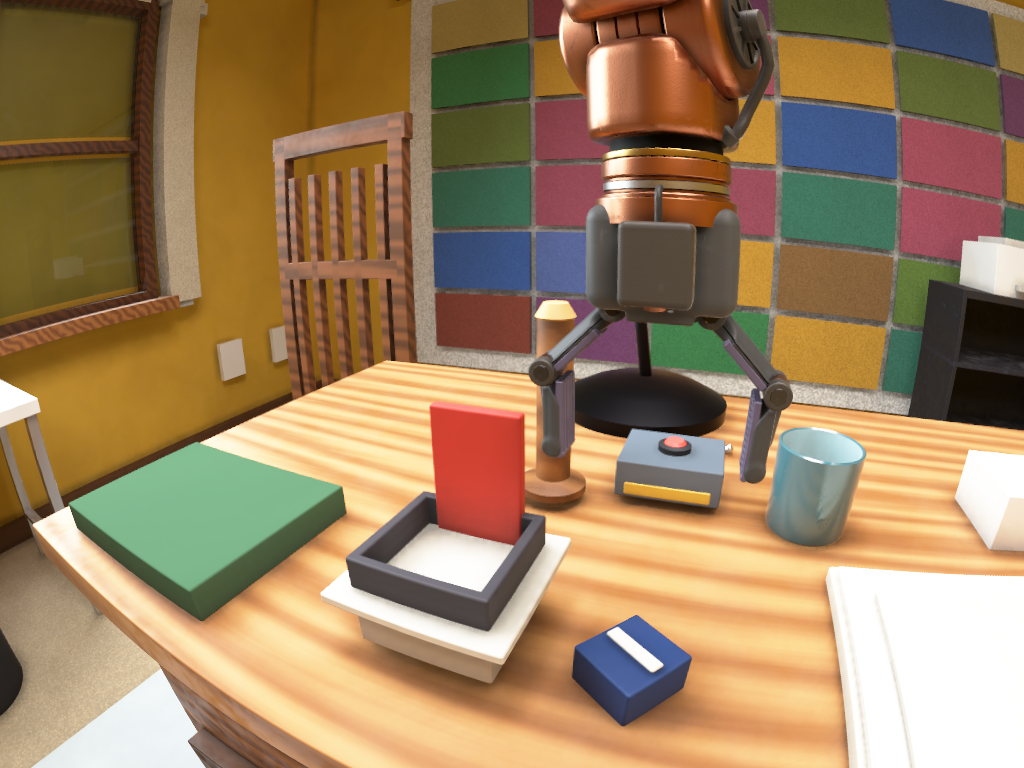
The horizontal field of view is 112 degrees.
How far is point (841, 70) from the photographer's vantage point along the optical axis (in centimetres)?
172.2

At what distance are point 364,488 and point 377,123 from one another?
40.13 inches

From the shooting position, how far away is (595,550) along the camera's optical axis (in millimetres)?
452

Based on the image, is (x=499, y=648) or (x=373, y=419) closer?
(x=499, y=648)

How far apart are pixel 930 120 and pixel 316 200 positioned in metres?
2.550

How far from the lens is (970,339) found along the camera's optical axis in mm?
1680

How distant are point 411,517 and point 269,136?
3.060m

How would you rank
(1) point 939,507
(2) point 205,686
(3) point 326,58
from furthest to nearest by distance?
(3) point 326,58
(1) point 939,507
(2) point 205,686

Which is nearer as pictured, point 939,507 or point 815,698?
point 815,698

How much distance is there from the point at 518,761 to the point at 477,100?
272.9 centimetres

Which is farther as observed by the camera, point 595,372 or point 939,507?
point 595,372

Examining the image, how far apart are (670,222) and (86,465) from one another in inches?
103.43

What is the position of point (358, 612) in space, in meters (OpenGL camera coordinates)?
(-0.095, -0.142, -0.297)

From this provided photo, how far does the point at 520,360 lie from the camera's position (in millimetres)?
2763

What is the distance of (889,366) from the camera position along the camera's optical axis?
2.008 m

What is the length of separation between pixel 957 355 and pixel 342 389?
2023 millimetres

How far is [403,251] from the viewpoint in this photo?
1271 millimetres

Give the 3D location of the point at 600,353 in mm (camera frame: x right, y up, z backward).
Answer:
(434, 150, -2552)

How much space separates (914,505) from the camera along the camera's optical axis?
47.1 cm

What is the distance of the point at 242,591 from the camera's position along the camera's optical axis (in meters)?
0.379

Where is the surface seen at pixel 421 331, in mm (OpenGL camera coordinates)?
(-514, 298, -2948)

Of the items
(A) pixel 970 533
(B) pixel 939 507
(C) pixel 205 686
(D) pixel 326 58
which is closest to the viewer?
(C) pixel 205 686

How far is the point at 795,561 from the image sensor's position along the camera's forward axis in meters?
0.411
